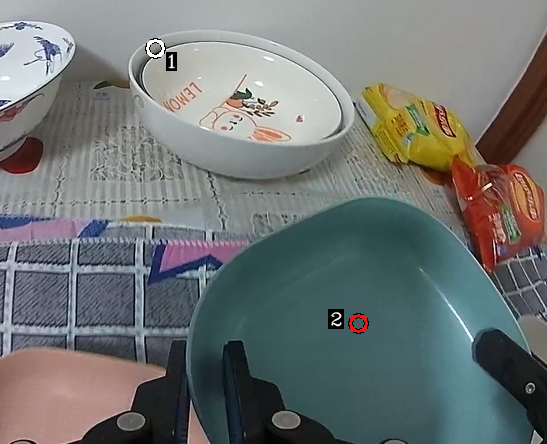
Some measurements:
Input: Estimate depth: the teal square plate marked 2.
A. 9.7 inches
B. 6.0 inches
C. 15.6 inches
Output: B
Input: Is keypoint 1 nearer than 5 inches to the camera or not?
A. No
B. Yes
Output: A
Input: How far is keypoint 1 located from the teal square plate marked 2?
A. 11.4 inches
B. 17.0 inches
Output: A
